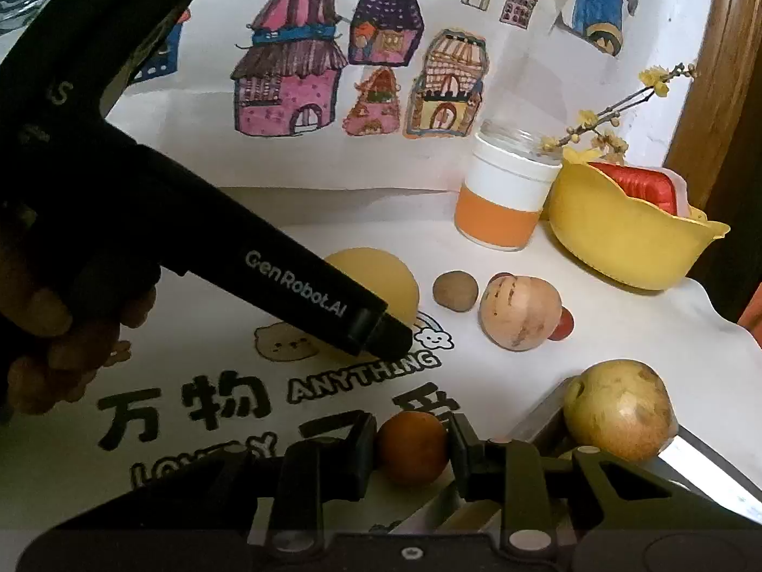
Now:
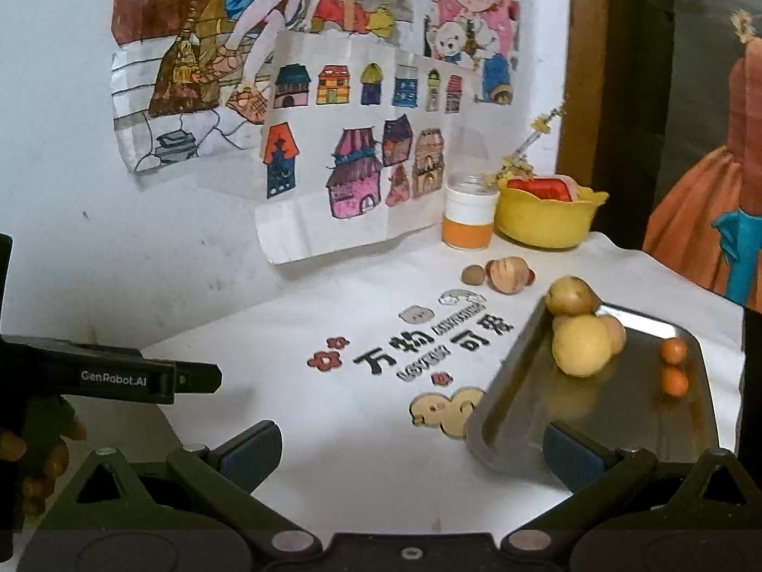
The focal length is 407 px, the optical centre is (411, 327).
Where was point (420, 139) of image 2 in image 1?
[440, 42]
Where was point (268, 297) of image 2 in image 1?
hidden
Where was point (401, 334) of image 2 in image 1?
[221, 374]
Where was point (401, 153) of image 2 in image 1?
[393, 50]
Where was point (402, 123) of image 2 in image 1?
[402, 2]
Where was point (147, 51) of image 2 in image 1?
out of view
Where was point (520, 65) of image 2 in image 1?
[639, 10]
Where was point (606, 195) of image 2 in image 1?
[725, 228]
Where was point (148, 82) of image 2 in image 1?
out of view
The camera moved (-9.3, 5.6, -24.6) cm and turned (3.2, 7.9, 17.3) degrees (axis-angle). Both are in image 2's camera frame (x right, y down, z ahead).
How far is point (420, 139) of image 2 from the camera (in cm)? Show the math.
Match in image 1: (440, 42)
Lens distortion: too large to triangulate
Depth by eye ≈ 52.1 cm
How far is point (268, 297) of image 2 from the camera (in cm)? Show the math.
Match in image 1: hidden, so can't triangulate
Depth by eye ≈ 45.0 cm
